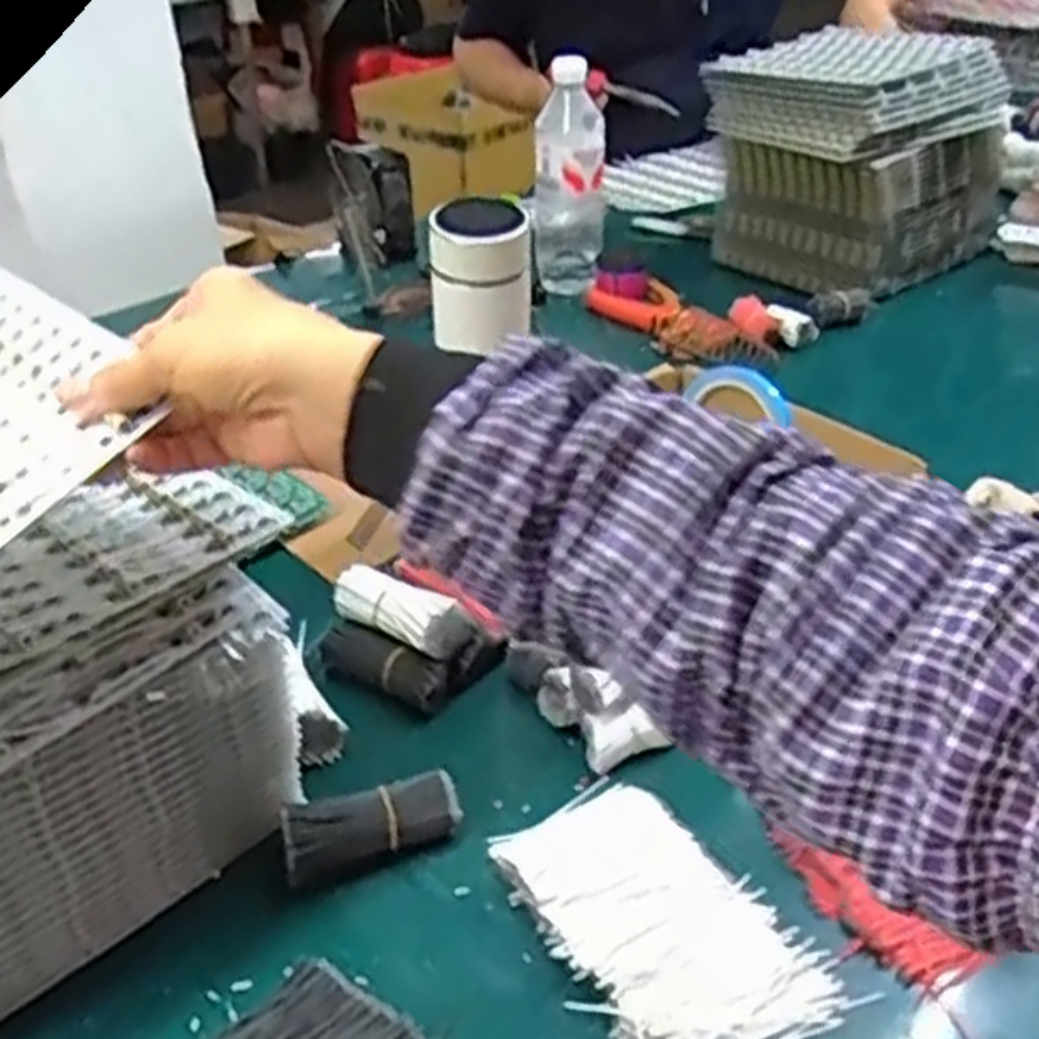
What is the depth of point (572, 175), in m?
1.060
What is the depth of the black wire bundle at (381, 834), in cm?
56.6
